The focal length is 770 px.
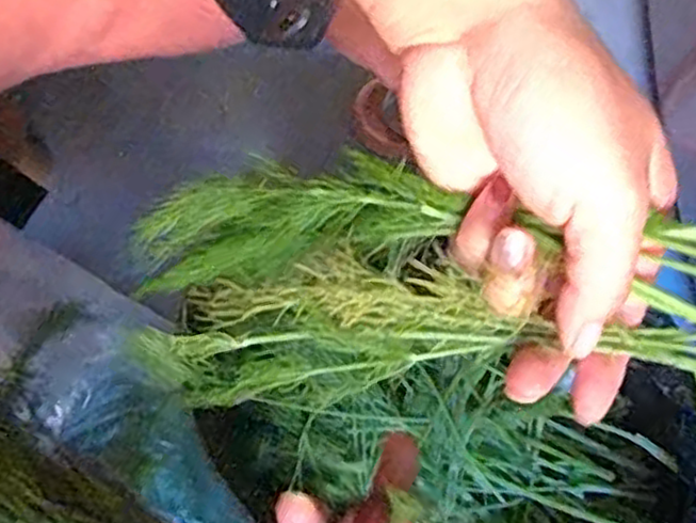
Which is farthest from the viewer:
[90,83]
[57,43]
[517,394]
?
[90,83]

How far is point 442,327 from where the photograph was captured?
0.785 feet

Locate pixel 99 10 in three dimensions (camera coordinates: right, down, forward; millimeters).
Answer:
(-127, -129, 401)

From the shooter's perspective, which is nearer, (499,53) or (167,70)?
(499,53)

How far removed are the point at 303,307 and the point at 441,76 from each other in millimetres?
83

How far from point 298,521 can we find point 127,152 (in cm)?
57.0

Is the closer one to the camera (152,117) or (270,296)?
(270,296)

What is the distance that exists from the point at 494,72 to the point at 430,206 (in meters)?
0.056

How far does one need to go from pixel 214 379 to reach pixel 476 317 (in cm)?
9.1

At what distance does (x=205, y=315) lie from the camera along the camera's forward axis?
0.258 metres

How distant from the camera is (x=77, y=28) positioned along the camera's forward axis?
16.20 inches

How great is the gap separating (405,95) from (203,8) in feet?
0.693

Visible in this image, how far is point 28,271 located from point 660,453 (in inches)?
15.26

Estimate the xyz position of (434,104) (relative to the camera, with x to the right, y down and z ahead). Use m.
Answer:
(0.027, -0.048, 0.233)

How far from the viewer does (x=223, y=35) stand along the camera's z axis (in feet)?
1.412

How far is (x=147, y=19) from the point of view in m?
0.413

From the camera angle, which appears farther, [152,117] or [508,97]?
[152,117]

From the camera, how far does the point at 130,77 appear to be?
747mm

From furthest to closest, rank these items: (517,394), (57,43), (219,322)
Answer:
(57,43)
(219,322)
(517,394)

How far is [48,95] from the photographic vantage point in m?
0.723

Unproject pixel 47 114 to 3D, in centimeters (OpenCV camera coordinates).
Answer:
(-27.4, -13.4, 71.9)

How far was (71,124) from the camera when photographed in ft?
2.377

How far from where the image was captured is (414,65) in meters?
0.229
